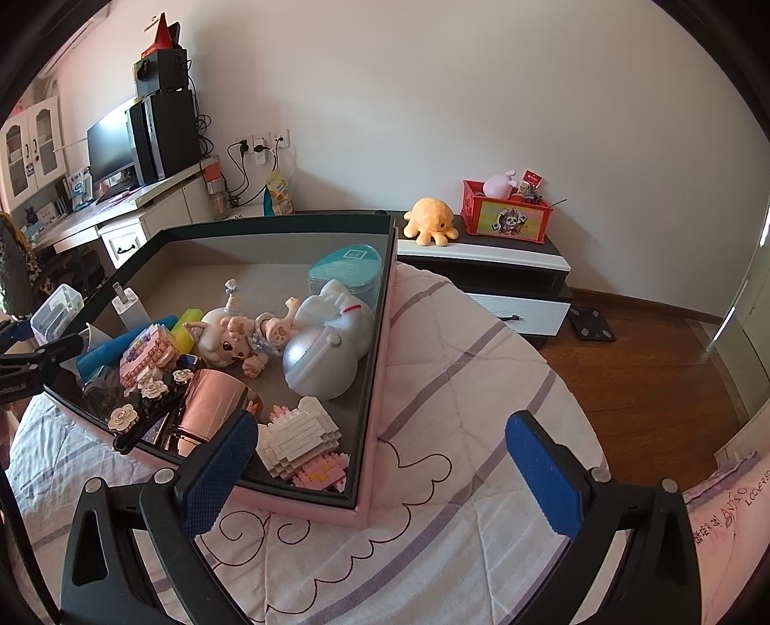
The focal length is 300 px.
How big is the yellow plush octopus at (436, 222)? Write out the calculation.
Physical span: about 15.4 cm
Edges: (408, 222), (453, 222)
Span in pixels = 453 - 408 = 45 px
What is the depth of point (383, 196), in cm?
116.3
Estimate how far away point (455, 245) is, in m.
0.963
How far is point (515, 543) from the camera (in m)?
0.109
